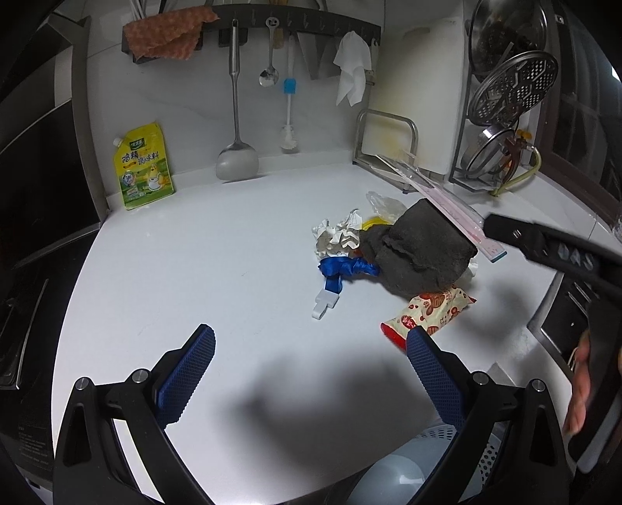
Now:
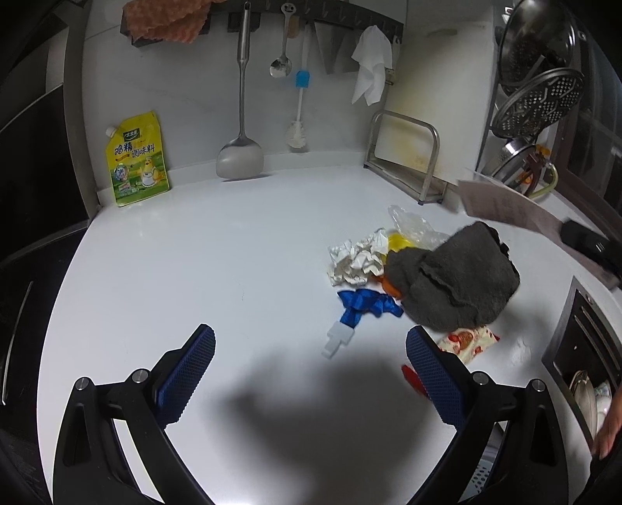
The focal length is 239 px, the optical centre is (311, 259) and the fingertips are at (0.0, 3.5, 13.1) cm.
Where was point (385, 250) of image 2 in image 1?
[359, 227]
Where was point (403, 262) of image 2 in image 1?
[370, 238]
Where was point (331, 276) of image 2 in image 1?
[316, 253]
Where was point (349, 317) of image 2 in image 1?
[333, 284]
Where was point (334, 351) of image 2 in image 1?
[322, 313]
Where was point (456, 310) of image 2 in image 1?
[420, 274]
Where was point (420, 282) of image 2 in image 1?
[383, 253]
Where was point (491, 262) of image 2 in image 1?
[447, 227]
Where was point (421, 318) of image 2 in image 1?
[390, 285]
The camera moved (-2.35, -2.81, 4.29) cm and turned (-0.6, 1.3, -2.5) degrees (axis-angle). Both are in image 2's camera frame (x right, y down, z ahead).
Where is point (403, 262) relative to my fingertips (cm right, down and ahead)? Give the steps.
In image 1: (370, 238)
Lens distortion: too large to triangulate
Depth by eye ≈ 21.2 cm
Right of the camera ≈ 8.7 cm
Down from the camera ≈ 0.2 cm
Offset = (right, down, depth) − fingertips = (8.7, 0.2, 21.2) − (0.0, 3.5, 13.1) = (8.7, -3.3, 8.1) cm
If I closed now, would that point be between the fingertips? no
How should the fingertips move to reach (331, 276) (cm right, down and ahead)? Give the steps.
In image 1: (316, 253)
Lens distortion: small
With the camera's turn undone = (316, 253) rotated by (0.6, -1.3, 2.5) degrees = (311, 251)
Shift in y = 251 − 276 = -25 px
Pixels from centre = 251 − 259 = -8 px
Depth = (focal length × move down − pixels from centre × move ahead) ÷ shift = (239 × (-2.81) − (-8) × 4.29) ÷ (-25) = (-671.59 − (-34.32)) ÷ (-25) = -637.27 ÷ (-25) = 25.5 cm
Right of the camera = (x − centre x) × depth ÷ focal length = (331 − 311) × 25.5 ÷ 239 = 2.1 cm
Down from the camera = (y − centre y) × depth ÷ focal length = (276 − 259) × 25.5 ÷ 239 = 1.8 cm
Offset = (right, down, depth) − fingertips = (2.1, 1.8, 25.5) − (0.0, 3.5, 13.1) = (2.1, -1.7, 12.4) cm
If I closed now, would that point be between the fingertips? no
